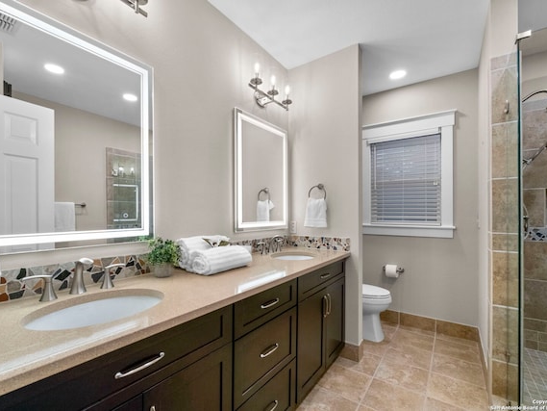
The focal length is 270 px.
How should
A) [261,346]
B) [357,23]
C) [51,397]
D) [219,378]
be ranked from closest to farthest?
[51,397]
[219,378]
[261,346]
[357,23]

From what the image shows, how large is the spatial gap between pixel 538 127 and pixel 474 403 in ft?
6.82

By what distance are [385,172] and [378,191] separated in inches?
8.4

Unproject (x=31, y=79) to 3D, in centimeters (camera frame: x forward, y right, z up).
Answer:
(104, -97, 50)

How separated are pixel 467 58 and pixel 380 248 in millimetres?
1920

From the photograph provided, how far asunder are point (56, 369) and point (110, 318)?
52 centimetres

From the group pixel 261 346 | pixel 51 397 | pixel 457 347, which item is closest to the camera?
pixel 51 397

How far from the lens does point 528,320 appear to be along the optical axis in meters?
2.24

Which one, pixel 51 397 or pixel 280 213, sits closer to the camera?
pixel 51 397

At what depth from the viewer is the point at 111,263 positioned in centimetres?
122

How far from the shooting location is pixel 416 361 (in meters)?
2.19

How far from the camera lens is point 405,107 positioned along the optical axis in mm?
2885

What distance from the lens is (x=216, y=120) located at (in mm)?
1847

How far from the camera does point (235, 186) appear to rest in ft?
6.51

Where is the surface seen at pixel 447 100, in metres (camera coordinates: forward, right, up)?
(2.68, 1.69, 1.02)

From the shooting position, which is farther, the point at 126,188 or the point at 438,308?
the point at 438,308

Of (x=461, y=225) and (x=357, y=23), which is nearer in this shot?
(x=357, y=23)

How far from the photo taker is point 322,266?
1796mm

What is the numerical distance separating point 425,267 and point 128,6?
10.2 ft

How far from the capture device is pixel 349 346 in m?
2.23

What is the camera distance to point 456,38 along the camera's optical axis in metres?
2.15

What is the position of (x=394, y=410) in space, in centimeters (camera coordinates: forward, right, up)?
(163, 72, -122)

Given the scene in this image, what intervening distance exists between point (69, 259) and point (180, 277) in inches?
18.5
